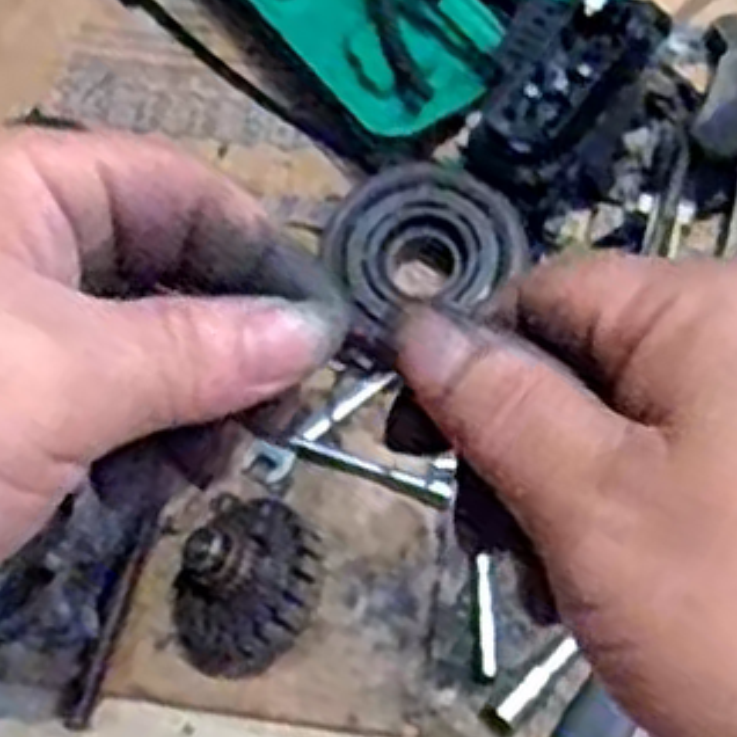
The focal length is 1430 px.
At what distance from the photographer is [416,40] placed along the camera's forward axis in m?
0.844

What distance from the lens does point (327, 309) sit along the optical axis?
270mm

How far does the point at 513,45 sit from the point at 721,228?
156mm

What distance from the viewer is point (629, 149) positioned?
804 millimetres

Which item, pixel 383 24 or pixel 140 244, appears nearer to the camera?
pixel 140 244

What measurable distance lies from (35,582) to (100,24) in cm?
39.2

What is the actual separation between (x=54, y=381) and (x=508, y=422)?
2.93 inches

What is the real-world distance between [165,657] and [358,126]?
30.4 cm

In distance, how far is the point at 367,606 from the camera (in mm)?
752

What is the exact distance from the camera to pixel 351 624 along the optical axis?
75.1 centimetres

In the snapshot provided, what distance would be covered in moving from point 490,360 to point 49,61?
68.7 centimetres

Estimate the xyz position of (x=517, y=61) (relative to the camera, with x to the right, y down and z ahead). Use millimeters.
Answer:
(83, -171, 790)

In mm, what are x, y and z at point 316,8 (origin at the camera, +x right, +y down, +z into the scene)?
(-30, -212, 844)

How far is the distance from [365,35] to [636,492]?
0.651 metres

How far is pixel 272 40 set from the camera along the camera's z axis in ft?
2.787

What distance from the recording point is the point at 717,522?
212mm

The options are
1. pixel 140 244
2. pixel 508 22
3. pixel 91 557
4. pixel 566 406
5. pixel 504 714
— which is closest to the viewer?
pixel 566 406

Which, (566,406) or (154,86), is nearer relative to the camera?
(566,406)

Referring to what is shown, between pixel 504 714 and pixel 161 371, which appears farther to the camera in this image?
pixel 504 714

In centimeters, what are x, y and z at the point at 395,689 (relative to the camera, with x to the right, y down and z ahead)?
(1.4, 16.6, 74.2)

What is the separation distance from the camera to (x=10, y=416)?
0.758ft

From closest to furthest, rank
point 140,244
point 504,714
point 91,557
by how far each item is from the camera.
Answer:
point 140,244 < point 91,557 < point 504,714

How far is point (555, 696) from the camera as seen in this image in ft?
2.374
